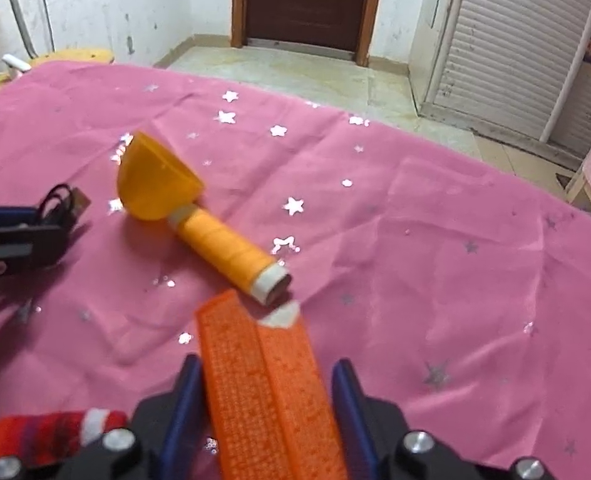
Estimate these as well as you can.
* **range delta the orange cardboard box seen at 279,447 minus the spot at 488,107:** -168.0 cm
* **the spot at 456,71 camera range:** 167.2 cm
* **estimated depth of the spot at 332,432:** 9.3 cm
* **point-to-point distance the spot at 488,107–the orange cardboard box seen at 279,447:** 210.8 cm
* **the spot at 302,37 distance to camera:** 229.8 cm
